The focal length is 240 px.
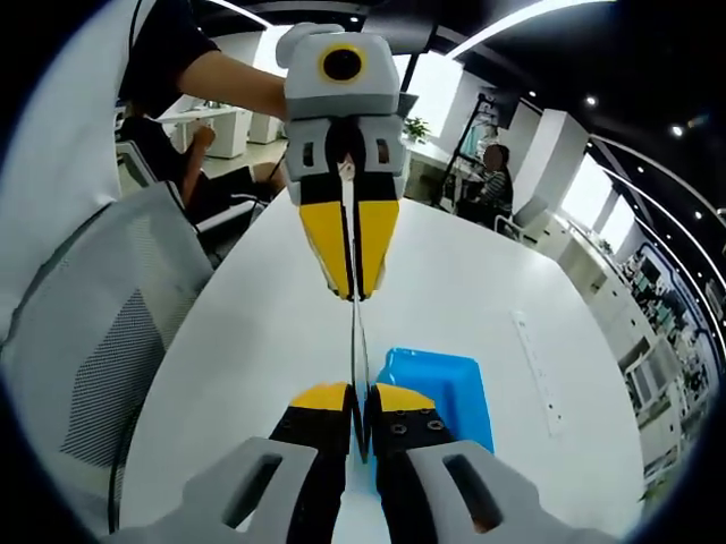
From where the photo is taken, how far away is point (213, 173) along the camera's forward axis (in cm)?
220.8

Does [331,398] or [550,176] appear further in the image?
[550,176]

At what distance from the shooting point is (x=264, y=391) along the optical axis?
0.724 ft

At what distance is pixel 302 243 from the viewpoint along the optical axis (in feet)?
1.414

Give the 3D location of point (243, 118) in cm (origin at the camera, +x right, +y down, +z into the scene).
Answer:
(-168.6, -221.6, 250.2)

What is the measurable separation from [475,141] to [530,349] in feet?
5.845

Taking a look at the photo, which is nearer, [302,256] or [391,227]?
[391,227]

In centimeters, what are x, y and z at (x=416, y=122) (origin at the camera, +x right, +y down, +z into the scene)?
(69.7, -202.7, 263.8)

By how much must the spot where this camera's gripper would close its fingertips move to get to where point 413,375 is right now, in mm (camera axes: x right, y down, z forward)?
(57, 60, 148)

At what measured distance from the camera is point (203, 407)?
18.0 cm

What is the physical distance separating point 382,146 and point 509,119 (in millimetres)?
1840

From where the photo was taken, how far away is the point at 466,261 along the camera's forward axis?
0.566 meters

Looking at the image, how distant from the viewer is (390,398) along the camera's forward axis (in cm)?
9.2

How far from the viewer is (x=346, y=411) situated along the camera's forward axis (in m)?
0.082

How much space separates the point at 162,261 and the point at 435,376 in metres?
0.388

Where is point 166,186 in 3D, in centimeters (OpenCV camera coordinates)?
(-25.2, -11.5, 21.2)

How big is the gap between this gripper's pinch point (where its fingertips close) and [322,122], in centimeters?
17.1

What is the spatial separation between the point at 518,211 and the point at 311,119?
218.8cm

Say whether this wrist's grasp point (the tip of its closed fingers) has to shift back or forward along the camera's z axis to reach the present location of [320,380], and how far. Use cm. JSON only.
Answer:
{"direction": "forward", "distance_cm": 12.7}

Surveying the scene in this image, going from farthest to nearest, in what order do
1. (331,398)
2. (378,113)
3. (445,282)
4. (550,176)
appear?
(550,176) > (445,282) > (378,113) > (331,398)

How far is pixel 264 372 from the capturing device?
23.7 centimetres

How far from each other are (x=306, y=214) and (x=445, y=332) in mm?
318

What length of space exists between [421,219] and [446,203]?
73.78 inches

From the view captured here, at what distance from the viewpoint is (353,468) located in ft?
0.600

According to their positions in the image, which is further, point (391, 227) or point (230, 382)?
point (230, 382)

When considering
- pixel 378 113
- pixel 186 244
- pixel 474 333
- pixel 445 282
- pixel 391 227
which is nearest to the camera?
pixel 391 227

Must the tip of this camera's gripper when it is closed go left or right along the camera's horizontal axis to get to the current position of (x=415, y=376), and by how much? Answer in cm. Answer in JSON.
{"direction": "right", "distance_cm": 6.0}
